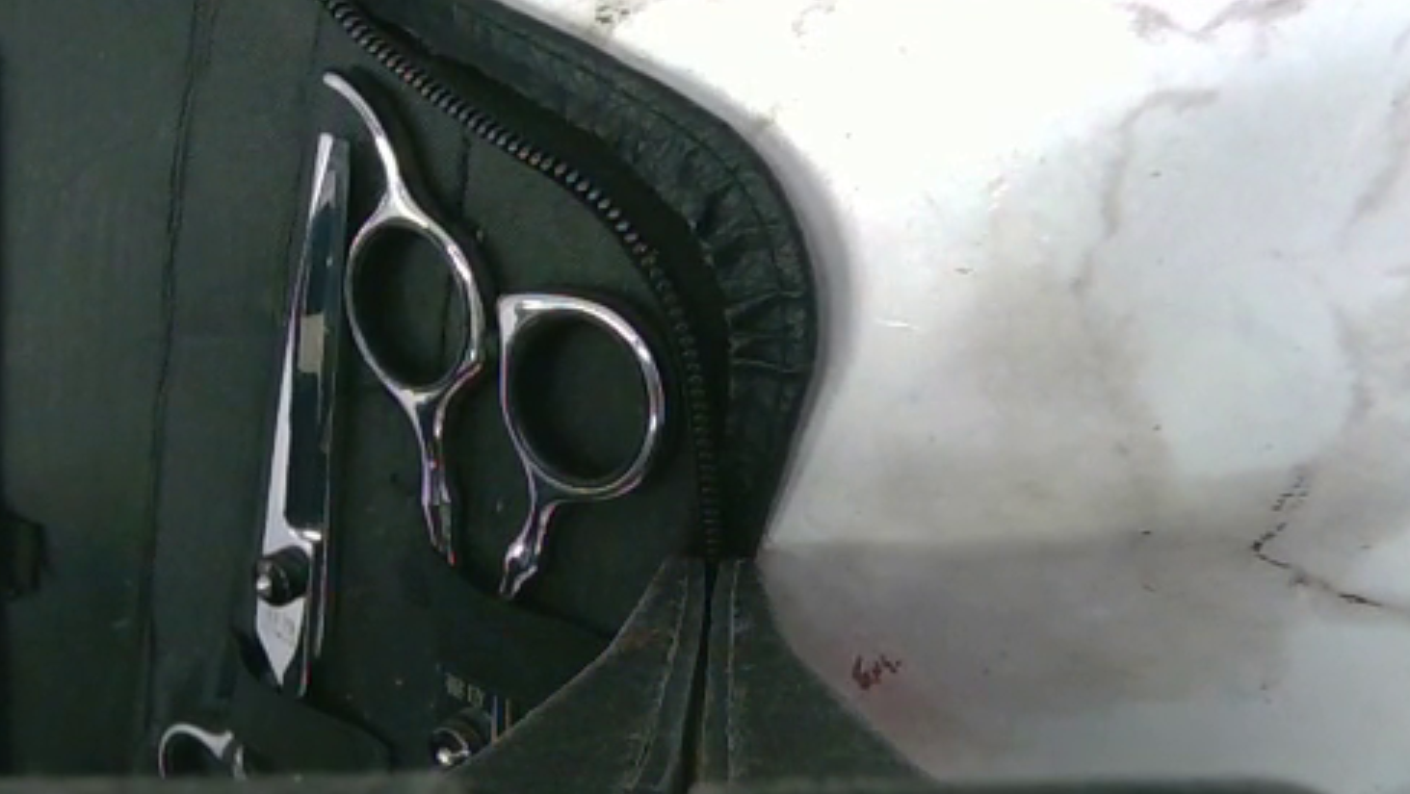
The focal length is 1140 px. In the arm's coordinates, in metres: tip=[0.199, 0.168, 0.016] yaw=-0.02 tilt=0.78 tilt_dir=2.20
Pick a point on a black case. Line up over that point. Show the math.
Black case: pixel (151, 10)
Going straight down, the gripper lands at: (718, 586)
Offset right in the image ≈ -0.093 m
Offset up in the image ≈ 0.076 m
Image right, in the arm's axes = (cos(yaw), sin(yaw)) = (cos(-0.02), sin(-0.02)) = (1.000, -0.020)
Image up, in the arm's axes = (-sin(yaw), cos(yaw)) = (0.020, 1.000)
Move = offset right × image right + offset up × image up = -0.093 × (1.000, -0.020) + 0.076 × (0.020, 1.000) = (-0.091, 0.078) m
Target = tip + move = (0.199, 0.168) + (-0.091, 0.078) = (0.108, 0.246) m
Length of the move = √((-0.091)² + 0.078²) = 0.120 m
Lined up before the move (within 0.02 m)? 0.120 ≥ 0.02, so no
